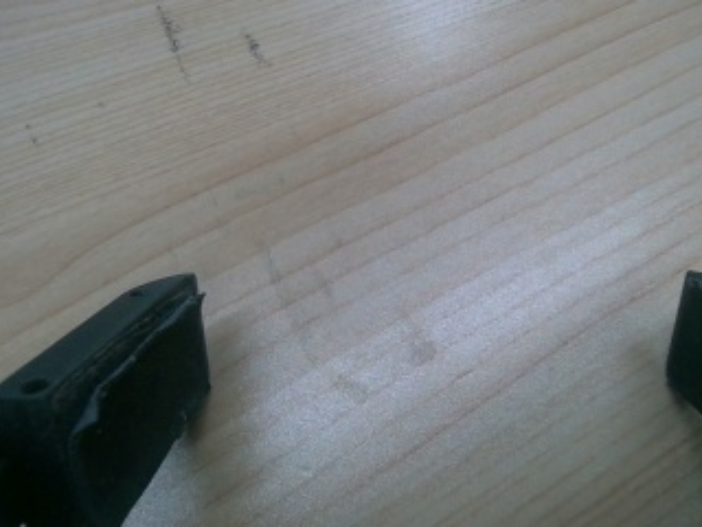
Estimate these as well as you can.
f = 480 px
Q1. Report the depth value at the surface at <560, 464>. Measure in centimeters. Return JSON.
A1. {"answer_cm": 8.7}

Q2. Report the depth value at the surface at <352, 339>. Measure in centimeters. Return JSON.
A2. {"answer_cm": 10.1}

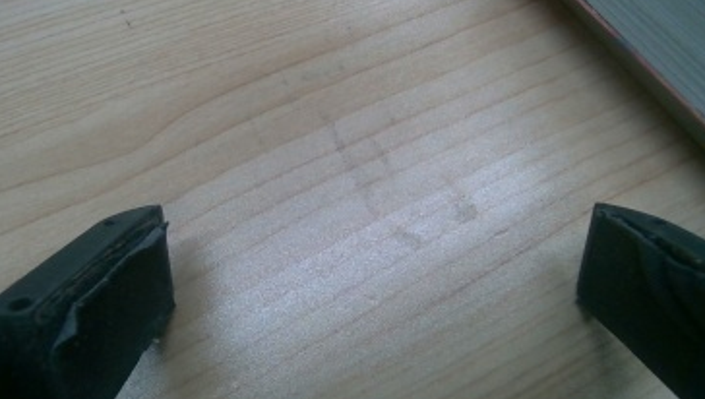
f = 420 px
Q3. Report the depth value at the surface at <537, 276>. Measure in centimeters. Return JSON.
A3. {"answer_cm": 10.2}

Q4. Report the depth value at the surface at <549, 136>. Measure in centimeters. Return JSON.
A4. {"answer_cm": 11.6}

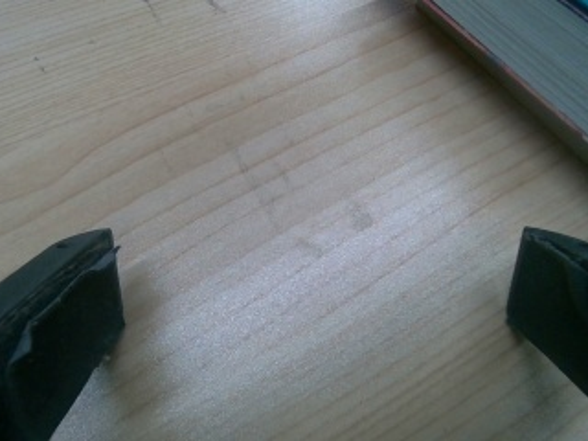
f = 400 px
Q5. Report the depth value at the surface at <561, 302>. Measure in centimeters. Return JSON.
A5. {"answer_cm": 7.5}

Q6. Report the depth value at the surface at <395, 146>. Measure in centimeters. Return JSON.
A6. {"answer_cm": 12.0}

